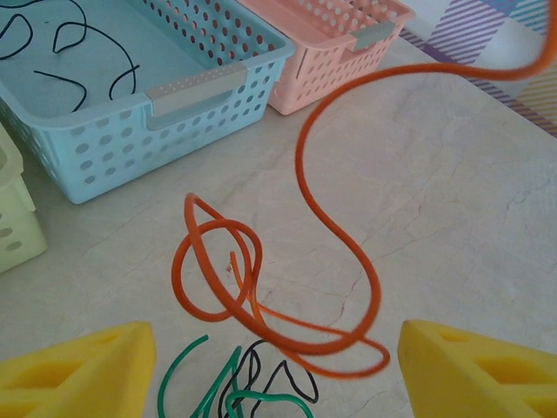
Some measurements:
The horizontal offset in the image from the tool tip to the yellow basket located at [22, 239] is 145 millimeters left.
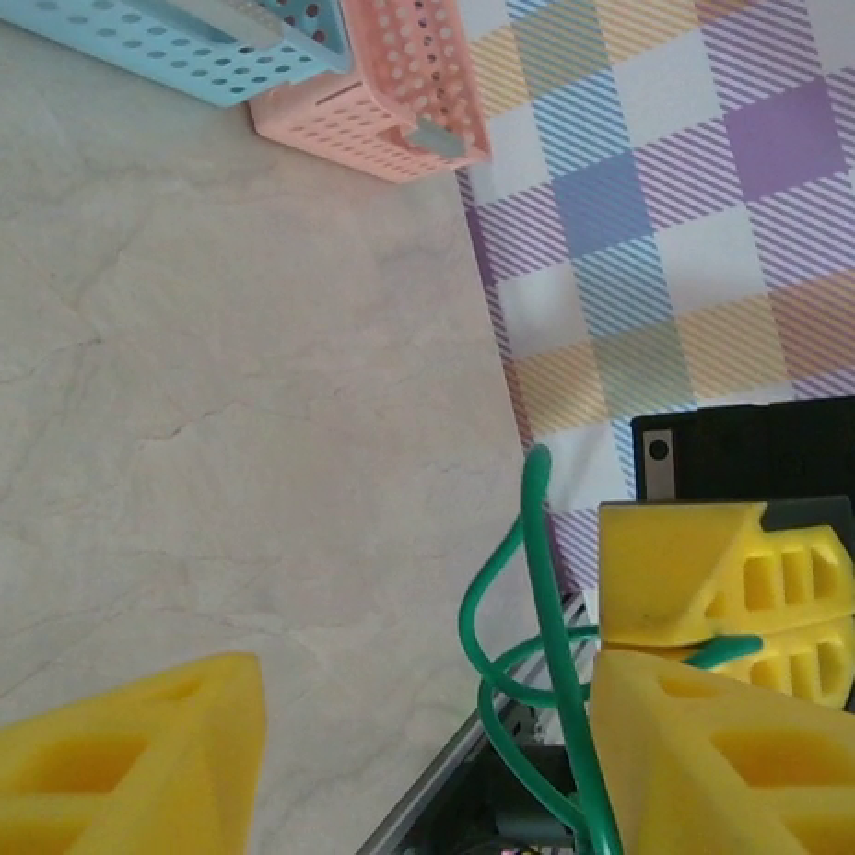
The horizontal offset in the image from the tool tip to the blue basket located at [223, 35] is 92 millimeters left.
